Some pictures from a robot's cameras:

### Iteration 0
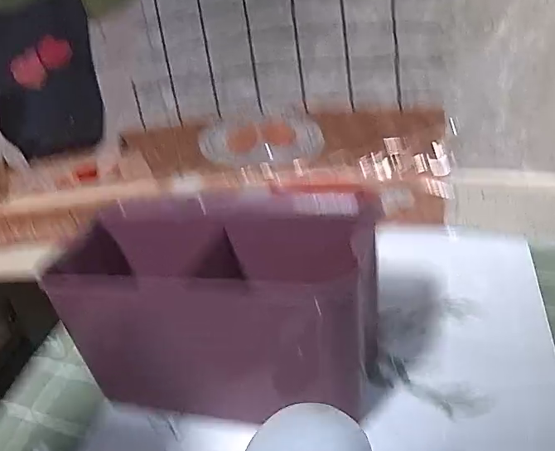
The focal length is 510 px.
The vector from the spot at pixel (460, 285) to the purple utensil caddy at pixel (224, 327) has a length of 8 inches.
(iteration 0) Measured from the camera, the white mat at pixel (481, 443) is 10 inches away.

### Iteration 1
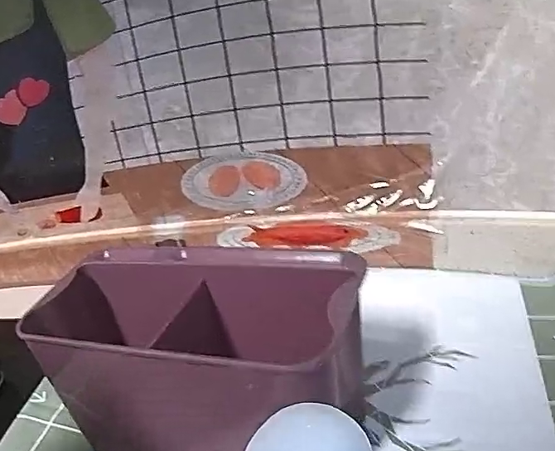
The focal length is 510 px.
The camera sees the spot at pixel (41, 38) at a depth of 17 inches.
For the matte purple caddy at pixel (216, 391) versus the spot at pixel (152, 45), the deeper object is the spot at pixel (152, 45).

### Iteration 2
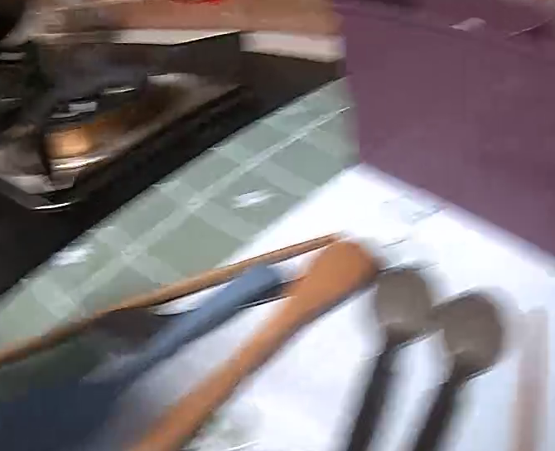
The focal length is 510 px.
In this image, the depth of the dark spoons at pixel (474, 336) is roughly 8 inches.

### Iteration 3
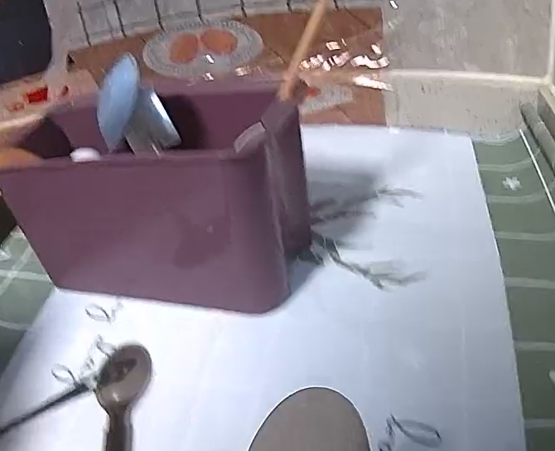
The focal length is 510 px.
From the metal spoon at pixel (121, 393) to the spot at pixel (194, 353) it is 2 inches.
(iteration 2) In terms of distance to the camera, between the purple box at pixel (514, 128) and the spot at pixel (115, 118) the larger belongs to the spot at pixel (115, 118).
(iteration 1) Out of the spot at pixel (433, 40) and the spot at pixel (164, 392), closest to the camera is the spot at pixel (164, 392).
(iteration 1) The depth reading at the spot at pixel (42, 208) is 21 inches.
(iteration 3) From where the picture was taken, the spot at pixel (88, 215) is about 11 inches away.
